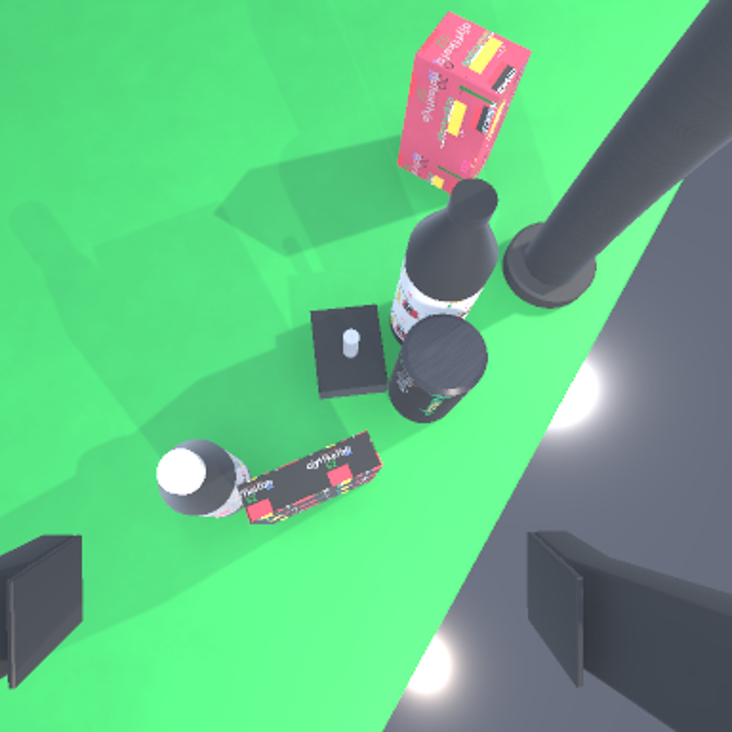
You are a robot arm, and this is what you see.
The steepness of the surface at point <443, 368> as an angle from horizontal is 0°.
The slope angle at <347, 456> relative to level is 0°.
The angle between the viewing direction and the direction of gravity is 17°.
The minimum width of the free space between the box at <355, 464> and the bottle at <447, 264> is 115 mm.
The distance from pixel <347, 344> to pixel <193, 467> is 174 mm.
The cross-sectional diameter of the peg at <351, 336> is 14 mm.
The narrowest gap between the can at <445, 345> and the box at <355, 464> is 54 mm.
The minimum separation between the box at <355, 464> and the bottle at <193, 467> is 11 mm.
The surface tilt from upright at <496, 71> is 90°.
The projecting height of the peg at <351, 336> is 39 mm.
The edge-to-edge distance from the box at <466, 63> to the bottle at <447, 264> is 115 mm.
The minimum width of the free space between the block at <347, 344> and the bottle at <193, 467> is 93 mm.
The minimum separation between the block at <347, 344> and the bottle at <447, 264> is 13 mm.
